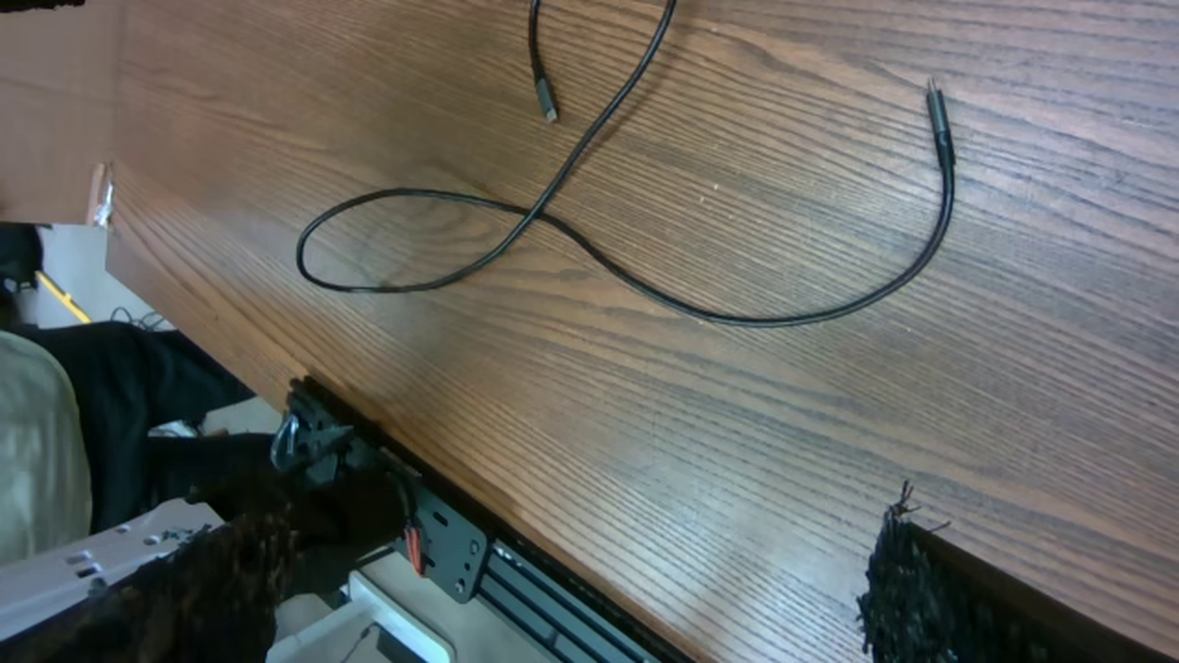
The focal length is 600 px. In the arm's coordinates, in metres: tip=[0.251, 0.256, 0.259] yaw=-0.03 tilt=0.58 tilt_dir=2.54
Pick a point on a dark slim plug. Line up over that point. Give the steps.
Dark slim plug: pixel (944, 144)
Going straight down, the gripper lands at: (820, 339)
Gap right in the picture ≈ 0.052 m
Gap up in the picture ≈ 0.100 m
Picture right, in the arm's axes = (cos(yaw), sin(yaw)) = (cos(-0.03), sin(-0.03)) = (1.000, -0.030)
Picture up, in the arm's axes = (-sin(yaw), cos(yaw)) = (0.030, 1.000)
Move = gap right × picture right + gap up × picture up = 0.052 × (1.000, -0.030) + 0.100 × (0.030, 1.000) = (0.055, 0.098) m
New position = tip + move = (0.251, 0.256) + (0.055, 0.098) = (0.306, 0.354) m
Length of the move = √(0.055² + 0.098²) = 0.112 m
Already lined up (within 0.02 m)? 0.112 ≥ 0.02, so no
